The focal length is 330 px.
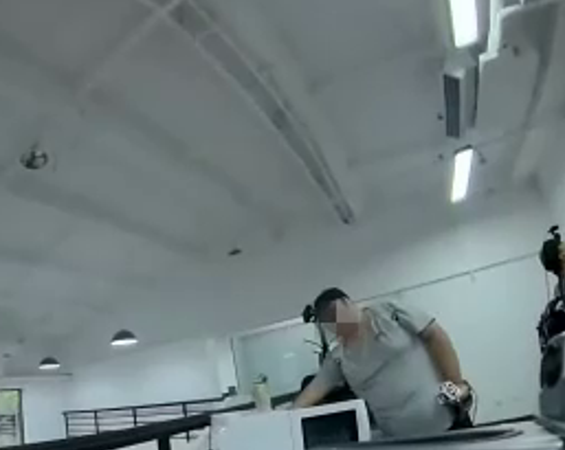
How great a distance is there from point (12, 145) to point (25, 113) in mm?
451

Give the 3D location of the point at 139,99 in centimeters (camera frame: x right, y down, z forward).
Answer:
(-118.2, -121.3, 296.2)

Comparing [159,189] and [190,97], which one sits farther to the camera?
[159,189]

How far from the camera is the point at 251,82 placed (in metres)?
2.935

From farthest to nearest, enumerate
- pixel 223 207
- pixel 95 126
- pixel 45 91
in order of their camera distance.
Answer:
pixel 223 207, pixel 95 126, pixel 45 91

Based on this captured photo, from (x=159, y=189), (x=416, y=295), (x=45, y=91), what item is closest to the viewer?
(x=45, y=91)

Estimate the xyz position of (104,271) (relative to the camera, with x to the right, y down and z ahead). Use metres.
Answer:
(-3.111, 0.699, 5.406)

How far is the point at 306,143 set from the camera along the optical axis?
3881mm

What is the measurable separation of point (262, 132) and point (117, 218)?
2223mm

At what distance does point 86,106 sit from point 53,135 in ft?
1.577

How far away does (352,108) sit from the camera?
3.888m

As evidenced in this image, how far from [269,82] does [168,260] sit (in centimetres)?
400.6

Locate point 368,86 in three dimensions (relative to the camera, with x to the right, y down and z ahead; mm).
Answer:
(896, -1373, 3670)

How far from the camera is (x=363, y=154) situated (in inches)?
186.55

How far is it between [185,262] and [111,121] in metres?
3.670

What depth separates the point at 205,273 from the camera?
6.509m

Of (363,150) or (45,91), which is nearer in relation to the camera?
(45,91)

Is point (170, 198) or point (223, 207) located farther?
point (223, 207)

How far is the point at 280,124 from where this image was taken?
3567 mm

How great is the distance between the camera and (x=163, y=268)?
6142mm

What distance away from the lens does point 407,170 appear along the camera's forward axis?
535.7 centimetres

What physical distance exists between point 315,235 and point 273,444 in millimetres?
5330

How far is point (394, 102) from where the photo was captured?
397.3 centimetres
